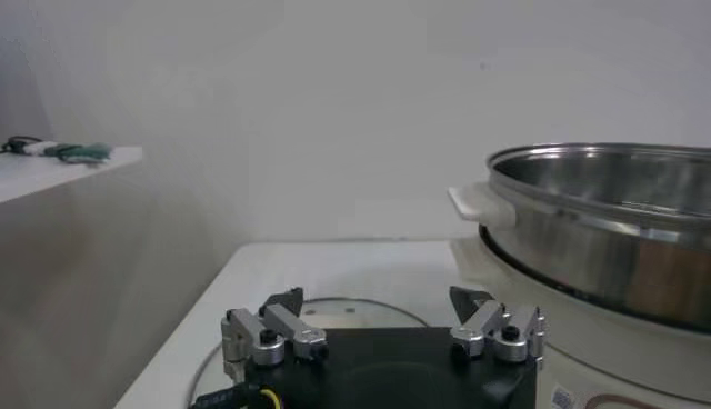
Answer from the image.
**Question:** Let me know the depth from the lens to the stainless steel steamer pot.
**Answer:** Its depth is about 232 millimetres.

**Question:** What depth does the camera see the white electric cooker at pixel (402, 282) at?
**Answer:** The white electric cooker at pixel (402, 282) sits about 576 millimetres away.

